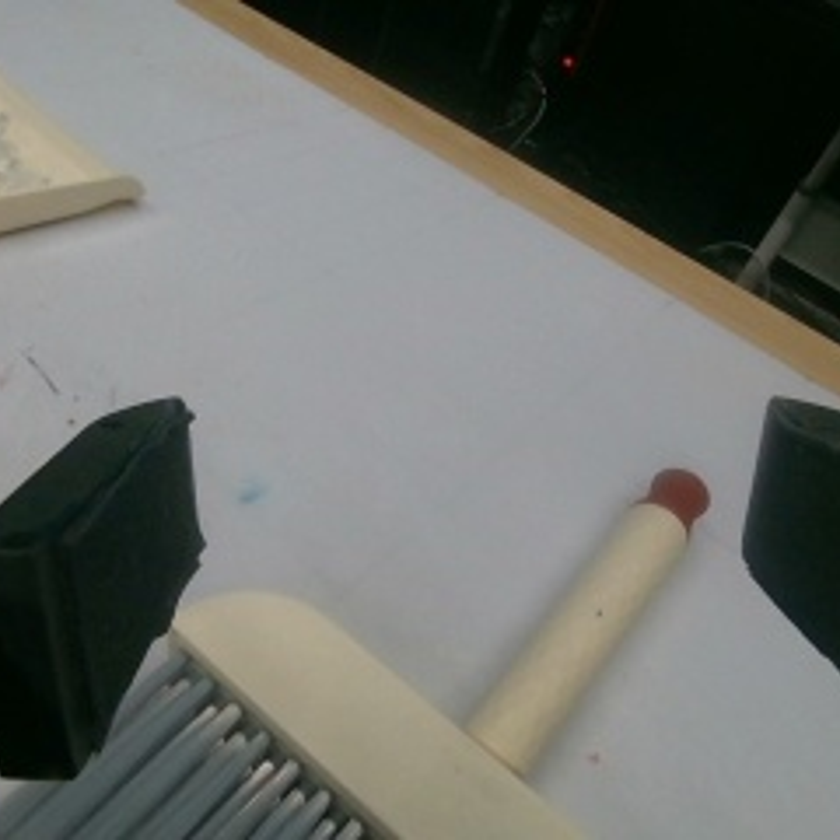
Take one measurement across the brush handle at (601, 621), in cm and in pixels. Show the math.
Actual span ≈ 1.9 cm
Opposite edges: (567, 596), (620, 636)
Apparent span = √((620 - 567)² + (636 - 596)²) = 66 px
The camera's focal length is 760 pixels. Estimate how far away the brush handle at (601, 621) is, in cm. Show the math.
Depth = focal length · actual span / apparent span = 760 · 1.9 / 66 = 21.9 cm
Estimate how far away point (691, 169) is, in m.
1.660
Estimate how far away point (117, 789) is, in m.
0.168
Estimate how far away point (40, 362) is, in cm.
26.7
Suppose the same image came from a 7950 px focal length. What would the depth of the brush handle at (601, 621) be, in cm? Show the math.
Depth = focal length · actual span / apparent span = 7950 · 1.9 / 66 = 228.9 cm
